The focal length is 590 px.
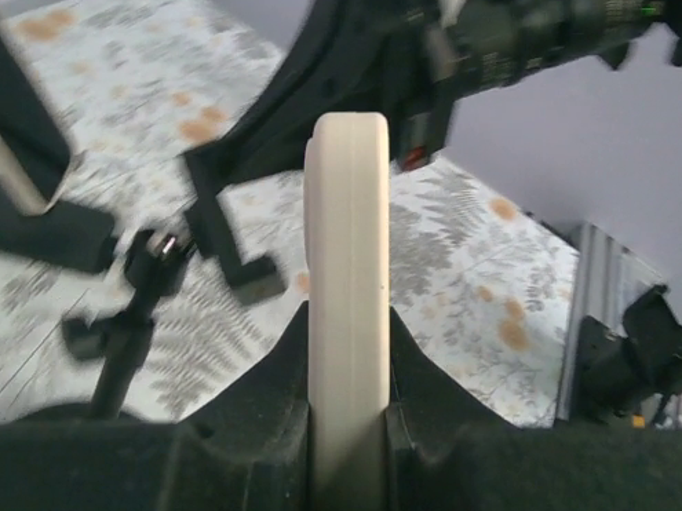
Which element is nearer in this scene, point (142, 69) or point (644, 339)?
point (644, 339)

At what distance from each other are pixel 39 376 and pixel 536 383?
45.9 cm

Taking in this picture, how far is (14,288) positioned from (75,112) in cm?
21.8

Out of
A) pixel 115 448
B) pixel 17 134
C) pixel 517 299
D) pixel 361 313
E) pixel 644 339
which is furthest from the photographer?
pixel 517 299

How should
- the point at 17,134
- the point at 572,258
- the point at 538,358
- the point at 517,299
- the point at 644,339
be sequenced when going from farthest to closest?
the point at 572,258, the point at 517,299, the point at 538,358, the point at 644,339, the point at 17,134

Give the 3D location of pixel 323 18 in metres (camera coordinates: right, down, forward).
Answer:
(-0.007, -0.095, 0.235)

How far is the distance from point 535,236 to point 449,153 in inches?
7.34

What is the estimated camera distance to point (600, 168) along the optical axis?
825mm

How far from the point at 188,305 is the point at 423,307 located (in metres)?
0.24

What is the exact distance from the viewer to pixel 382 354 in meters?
0.09

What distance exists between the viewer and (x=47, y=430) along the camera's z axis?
0.04m

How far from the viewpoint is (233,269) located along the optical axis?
0.25 m

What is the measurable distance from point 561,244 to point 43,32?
68.8 centimetres

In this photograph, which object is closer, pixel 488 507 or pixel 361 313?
pixel 488 507

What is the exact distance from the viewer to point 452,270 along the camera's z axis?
67.5cm

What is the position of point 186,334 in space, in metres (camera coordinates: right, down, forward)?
(-0.123, 0.063, 0.481)

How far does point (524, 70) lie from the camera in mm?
253

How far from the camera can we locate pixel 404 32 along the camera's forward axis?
206 mm

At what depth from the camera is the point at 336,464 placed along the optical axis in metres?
0.08

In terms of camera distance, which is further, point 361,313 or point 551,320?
point 551,320

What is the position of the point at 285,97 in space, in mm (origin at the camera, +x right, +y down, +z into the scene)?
(-24, -70, 262)

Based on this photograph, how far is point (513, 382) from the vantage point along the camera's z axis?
0.60m

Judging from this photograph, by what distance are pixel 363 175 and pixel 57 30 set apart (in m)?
0.69
